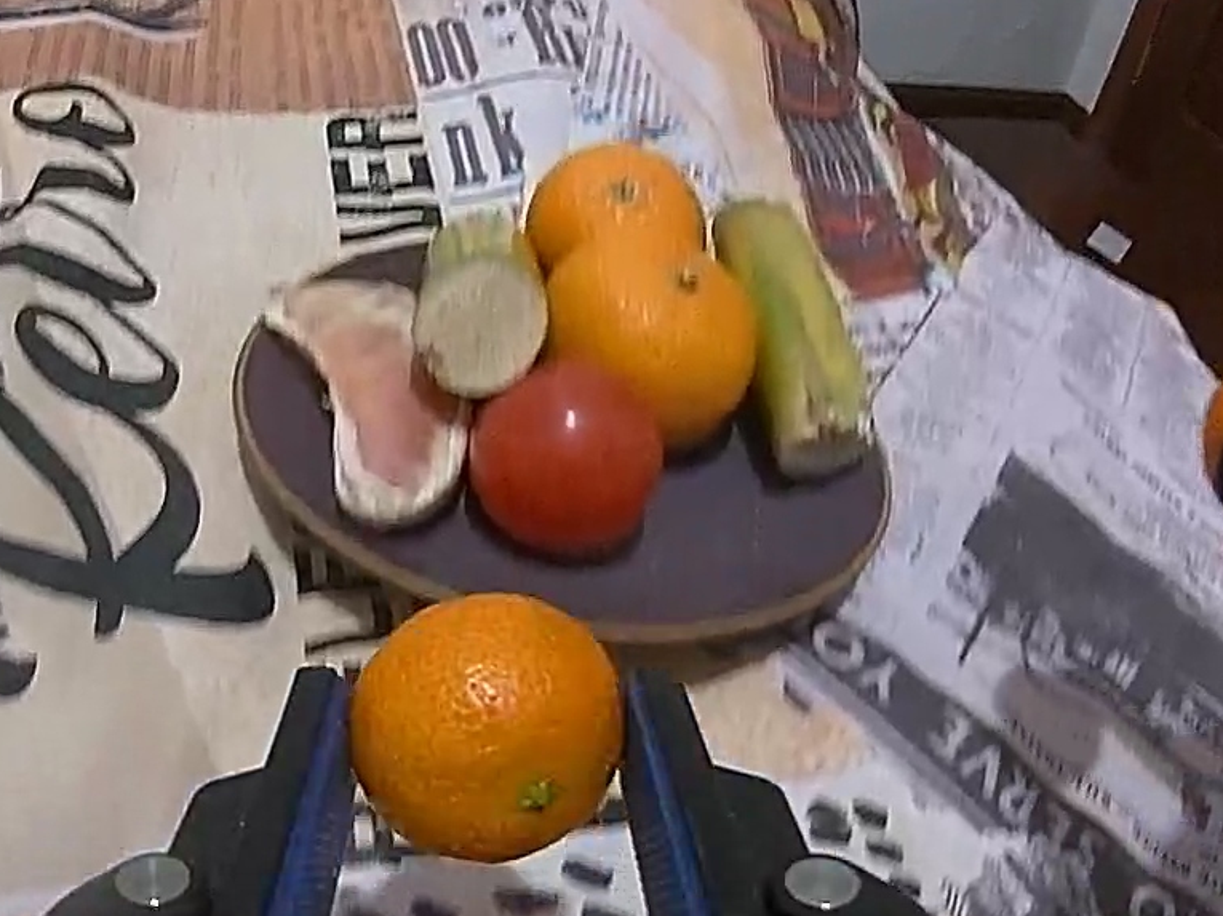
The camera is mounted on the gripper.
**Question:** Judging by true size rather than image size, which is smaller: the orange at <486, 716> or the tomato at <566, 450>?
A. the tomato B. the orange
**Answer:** B. the orange

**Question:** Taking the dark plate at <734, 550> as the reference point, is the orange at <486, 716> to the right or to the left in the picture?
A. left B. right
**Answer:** A. left

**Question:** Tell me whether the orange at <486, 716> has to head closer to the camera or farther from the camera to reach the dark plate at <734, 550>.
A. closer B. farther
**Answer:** B. farther

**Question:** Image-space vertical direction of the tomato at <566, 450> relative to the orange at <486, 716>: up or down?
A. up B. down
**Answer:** A. up

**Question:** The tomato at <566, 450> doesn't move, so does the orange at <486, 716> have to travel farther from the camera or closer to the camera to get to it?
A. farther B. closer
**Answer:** A. farther

